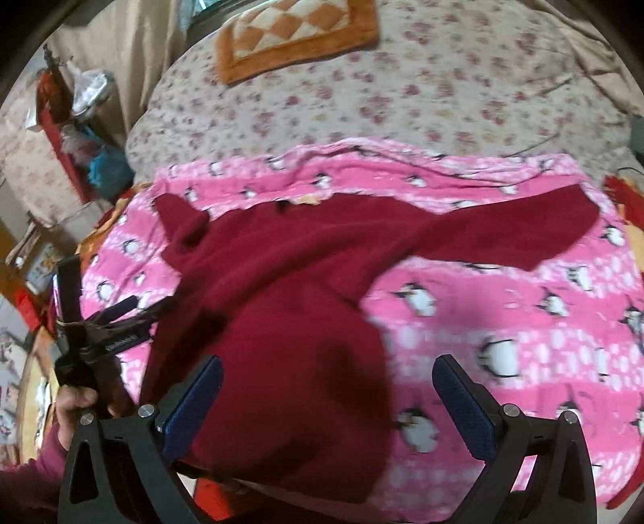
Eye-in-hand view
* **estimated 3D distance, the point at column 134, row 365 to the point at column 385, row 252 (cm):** 42.8
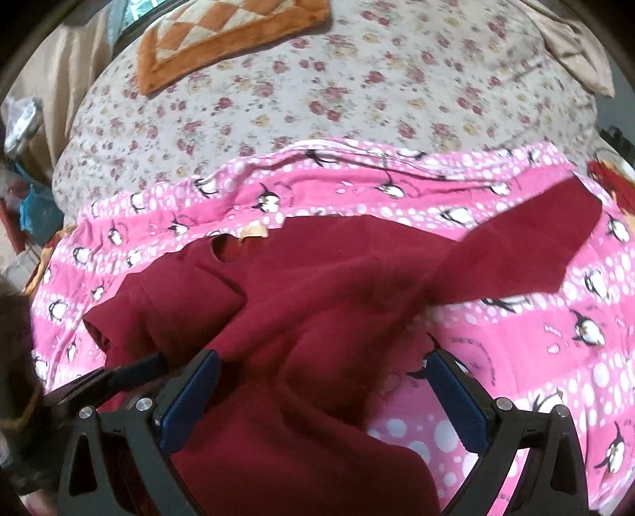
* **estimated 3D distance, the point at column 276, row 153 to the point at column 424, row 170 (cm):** 22.1
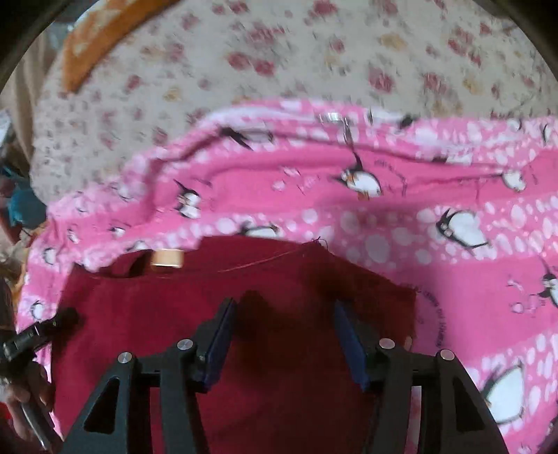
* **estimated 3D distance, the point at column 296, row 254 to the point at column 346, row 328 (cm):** 6.7
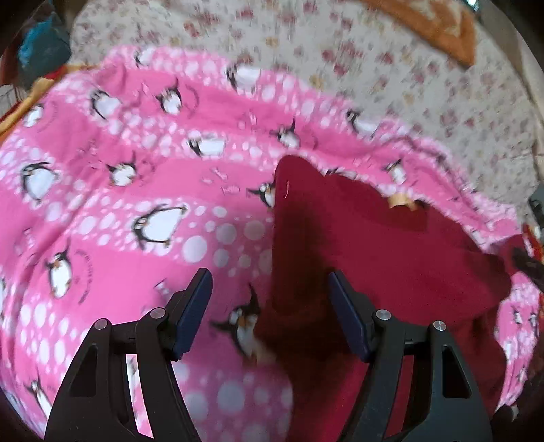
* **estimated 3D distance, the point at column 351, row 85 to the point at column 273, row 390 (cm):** 38.9
